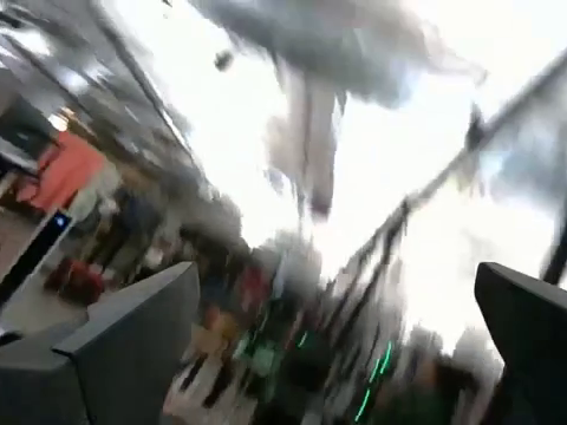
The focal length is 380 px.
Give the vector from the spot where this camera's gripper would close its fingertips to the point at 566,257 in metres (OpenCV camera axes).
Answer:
(0.573, 0.075, 0.646)

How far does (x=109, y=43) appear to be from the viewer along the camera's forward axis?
388.7cm

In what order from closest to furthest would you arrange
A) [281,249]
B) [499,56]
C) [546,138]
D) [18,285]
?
[499,56] < [546,138] < [18,285] < [281,249]

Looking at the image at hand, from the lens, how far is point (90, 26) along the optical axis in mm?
3816

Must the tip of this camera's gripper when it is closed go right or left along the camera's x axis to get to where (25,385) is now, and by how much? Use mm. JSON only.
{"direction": "left", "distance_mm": 51}

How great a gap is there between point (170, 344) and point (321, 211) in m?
4.296

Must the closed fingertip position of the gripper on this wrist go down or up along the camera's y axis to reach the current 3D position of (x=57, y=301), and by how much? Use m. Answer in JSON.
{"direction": "down", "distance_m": 0.898}

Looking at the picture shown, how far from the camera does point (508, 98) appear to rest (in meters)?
2.394

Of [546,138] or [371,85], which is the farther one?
[371,85]

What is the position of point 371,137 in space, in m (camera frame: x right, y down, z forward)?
(0.764, -0.647, 3.270)

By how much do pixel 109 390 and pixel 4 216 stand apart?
4.841m

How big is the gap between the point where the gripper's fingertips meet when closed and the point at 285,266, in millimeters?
4321

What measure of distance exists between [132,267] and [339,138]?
292.9cm

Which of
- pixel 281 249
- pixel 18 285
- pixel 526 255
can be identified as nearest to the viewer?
pixel 18 285

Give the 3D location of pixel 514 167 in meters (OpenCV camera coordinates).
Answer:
(1.738, -0.343, 2.762)

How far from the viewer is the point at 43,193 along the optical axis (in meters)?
4.258

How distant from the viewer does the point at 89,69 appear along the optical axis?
14.006 ft

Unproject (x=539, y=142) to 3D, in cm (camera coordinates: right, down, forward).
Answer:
(175.8, -48.4, 250.8)

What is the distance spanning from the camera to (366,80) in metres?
2.847

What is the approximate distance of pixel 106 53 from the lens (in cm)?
401.3

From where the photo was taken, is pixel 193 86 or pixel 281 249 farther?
pixel 281 249

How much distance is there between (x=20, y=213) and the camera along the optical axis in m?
4.129

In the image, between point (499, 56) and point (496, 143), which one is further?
point (496, 143)

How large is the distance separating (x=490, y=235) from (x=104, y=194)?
4.188 m

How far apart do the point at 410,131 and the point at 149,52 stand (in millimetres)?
2597

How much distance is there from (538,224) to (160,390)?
3761 mm

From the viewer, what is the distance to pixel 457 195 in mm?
3371
